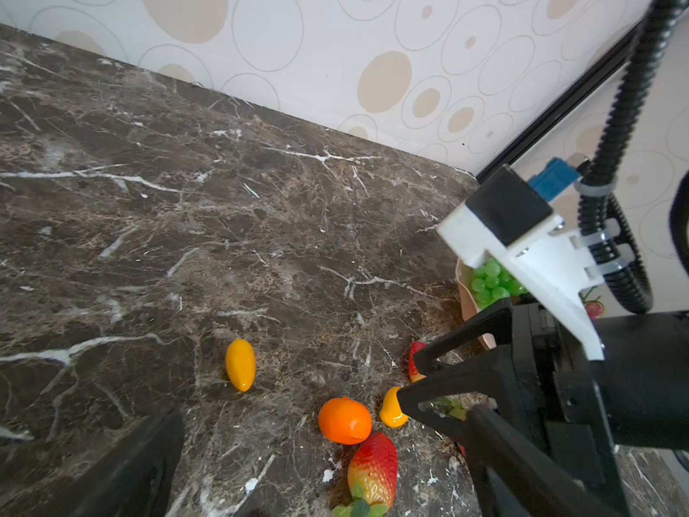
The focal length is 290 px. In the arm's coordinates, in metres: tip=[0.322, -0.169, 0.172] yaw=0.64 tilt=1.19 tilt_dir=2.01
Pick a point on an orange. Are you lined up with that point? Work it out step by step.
Orange: pixel (343, 415)
Going straight down, the gripper lands at: (216, 472)
Offset right in the image ≈ 0.086 m
Offset up in the image ≈ 0.035 m
Image right, in the arm's axes = (cos(yaw), sin(yaw)) = (cos(0.64), sin(0.64)) = (0.802, 0.597)
Image up, in the arm's axes = (-sin(yaw), cos(yaw)) = (-0.597, 0.802)
Move = offset right × image right + offset up × image up = 0.086 × (0.802, 0.597) + 0.035 × (-0.597, 0.802) = (0.048, 0.079) m
New position = tip + move = (0.322, -0.169) + (0.048, 0.079) = (0.370, -0.090) m
Distance to move = √(0.048² + 0.079²) = 0.092 m
Lined up (within 0.02 m)? 0.092 ≥ 0.02, so no
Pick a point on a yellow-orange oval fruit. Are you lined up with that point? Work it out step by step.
Yellow-orange oval fruit: pixel (240, 359)
Going straight down, the gripper lands at: (216, 472)
Offset right in the image ≈ -0.001 m
Offset up in the image ≈ 0.068 m
Image right, in the arm's axes = (cos(yaw), sin(yaw)) = (cos(0.64), sin(0.64)) = (0.802, 0.597)
Image up, in the arm's axes = (-sin(yaw), cos(yaw)) = (-0.597, 0.802)
Move = offset right × image right + offset up × image up = -0.001 × (0.802, 0.597) + 0.068 × (-0.597, 0.802) = (-0.041, 0.054) m
New position = tip + move = (0.322, -0.169) + (-0.041, 0.054) = (0.281, -0.115) m
Distance to move = √((-0.041)² + 0.054²) = 0.068 m
Lined up (within 0.02 m)? 0.068 ≥ 0.02, so no
